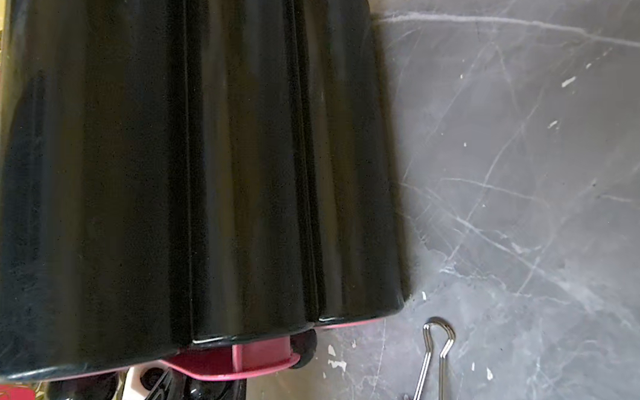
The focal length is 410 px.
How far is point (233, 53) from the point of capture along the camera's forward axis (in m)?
0.19

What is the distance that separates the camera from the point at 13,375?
147 millimetres

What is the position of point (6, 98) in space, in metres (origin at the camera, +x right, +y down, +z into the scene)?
(-0.116, -0.036, 0.167)

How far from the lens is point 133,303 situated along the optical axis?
160 mm

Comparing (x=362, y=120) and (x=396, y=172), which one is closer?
(x=362, y=120)

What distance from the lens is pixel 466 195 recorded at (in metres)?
0.21

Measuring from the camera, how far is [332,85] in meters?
0.22

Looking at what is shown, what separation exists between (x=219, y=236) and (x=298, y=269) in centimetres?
4.2

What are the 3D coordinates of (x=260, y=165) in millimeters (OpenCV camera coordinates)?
(-26, -15, 189)

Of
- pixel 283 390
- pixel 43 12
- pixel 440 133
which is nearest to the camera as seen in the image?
pixel 43 12

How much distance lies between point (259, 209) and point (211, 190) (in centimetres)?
2.2

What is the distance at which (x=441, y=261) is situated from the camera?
0.721ft

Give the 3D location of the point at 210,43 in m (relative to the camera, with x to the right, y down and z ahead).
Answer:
(-0.049, -0.067, 0.193)

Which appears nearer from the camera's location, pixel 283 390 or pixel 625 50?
pixel 625 50

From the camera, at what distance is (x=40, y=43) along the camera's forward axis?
0.17 m

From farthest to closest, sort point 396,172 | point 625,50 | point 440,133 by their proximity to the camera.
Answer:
point 396,172 → point 440,133 → point 625,50

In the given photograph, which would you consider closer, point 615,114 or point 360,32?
point 615,114

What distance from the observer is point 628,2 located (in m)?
0.14

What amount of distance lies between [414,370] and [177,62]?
7.73 inches

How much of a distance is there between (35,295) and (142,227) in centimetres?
3.8

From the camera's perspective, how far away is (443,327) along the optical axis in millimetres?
213

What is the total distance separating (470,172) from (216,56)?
0.443 ft

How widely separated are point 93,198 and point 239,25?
96mm
